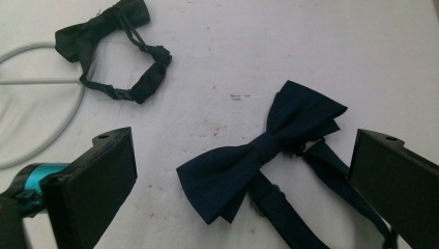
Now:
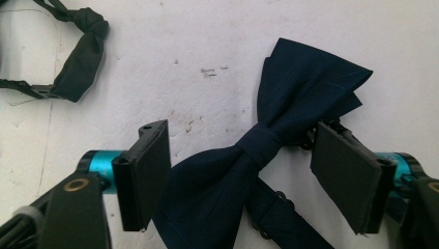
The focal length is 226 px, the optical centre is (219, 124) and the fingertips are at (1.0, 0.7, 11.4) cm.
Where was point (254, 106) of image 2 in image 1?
[264, 123]
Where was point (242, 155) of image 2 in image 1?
[251, 150]
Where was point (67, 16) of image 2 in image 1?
[146, 49]
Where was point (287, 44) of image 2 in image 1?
[292, 84]
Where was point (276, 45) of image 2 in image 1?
[285, 84]
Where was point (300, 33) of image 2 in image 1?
[303, 79]
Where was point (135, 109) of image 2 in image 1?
[179, 115]
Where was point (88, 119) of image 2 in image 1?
[145, 117]
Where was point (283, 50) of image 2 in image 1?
[289, 88]
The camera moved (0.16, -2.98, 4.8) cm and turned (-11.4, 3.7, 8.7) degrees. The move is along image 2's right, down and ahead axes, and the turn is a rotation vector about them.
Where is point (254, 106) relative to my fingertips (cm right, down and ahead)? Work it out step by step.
Match in image 1: (264, 123)
Lens distortion: small
With the camera's turn undone = (264, 123) rotated by (11.4, -3.7, -8.7) degrees = (246, 72)
Parallax in y = 72 - 106 = -34 px
Pixels from centre = 72 - 124 = -52 px
Depth = (focal length × move down - pixels from centre × move ahead) / parallax = (226 × (-2.98) - (-52) × 4.8) / (-34) = (-673.48 - (-249.6)) / (-34) = -423.88 / (-34) = 12.5 cm
Right of the camera = (x - centre x) × depth / focal length = (254 - 219) × 12.5 / 226 = 1.9 cm
Down from the camera = (y - centre y) × depth / focal length = (106 - 124) × 12.5 / 226 = -1.0 cm
Offset = (right, down, depth) - fingertips = (1.9, -1.0, 12.5) - (1.0, 0.7, 11.4) = (0.9, -1.7, 1.1) cm
Is that point where the fingertips would close? no
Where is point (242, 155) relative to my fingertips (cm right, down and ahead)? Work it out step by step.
Match in image 1: (251, 150)
Lens distortion: small
With the camera's turn undone = (251, 150) rotated by (11.4, -3.7, -8.7) degrees = (236, 101)
Parallax in y = 101 - 155 = -54 px
Pixels from centre = 101 - 124 = -23 px
Depth = (focal length × move down - pixels from centre × move ahead) / parallax = (226 × (-2.98) - (-23) × 4.8) / (-54) = (-673.48 - (-110.4)) / (-54) = -563.08 / (-54) = 10.4 cm
Right of the camera = (x - centre x) × depth / focal length = (242 - 219) × 10.4 / 226 = 1.1 cm
Down from the camera = (y - centre y) × depth / focal length = (155 - 124) × 10.4 / 226 = 1.4 cm
Offset = (right, down, depth) - fingertips = (1.1, 1.4, 10.4) - (1.0, 0.7, 11.4) = (0.1, 0.7, -1.0) cm
Is that point where the fingertips would close? yes
